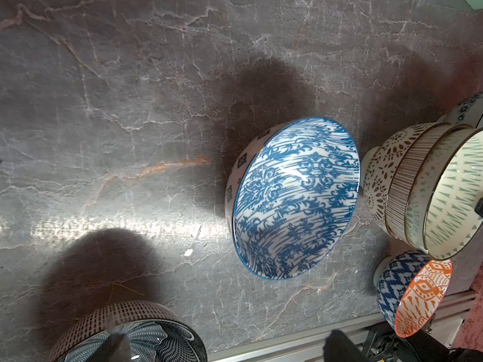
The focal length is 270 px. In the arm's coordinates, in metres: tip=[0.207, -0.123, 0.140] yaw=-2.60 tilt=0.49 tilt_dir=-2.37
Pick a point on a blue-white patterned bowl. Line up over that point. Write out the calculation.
Blue-white patterned bowl: pixel (294, 178)
Going straight down, the gripper lands at: (144, 205)
Offset right in the image ≈ 0.130 m
Offset up in the image ≈ 0.003 m
Image right, in the arm's axes = (cos(yaw), sin(yaw)) = (cos(-2.60), sin(-2.60)) = (-0.857, -0.516)
Image up, in the arm's axes = (-sin(yaw), cos(yaw)) = (0.516, -0.857)
Move = offset right * image right + offset up * image up = 0.130 * (-0.857, -0.516) + 0.003 * (0.516, -0.857) = (-0.110, -0.070) m
Target = tip + move = (0.207, -0.123) + (-0.110, -0.070) = (0.097, -0.193) m
Length of the move = sqrt((-0.110)^2 + (-0.070)^2) = 0.130 m
Lined up to begin with (within 0.02 m)? 0.130 >= 0.02, so no
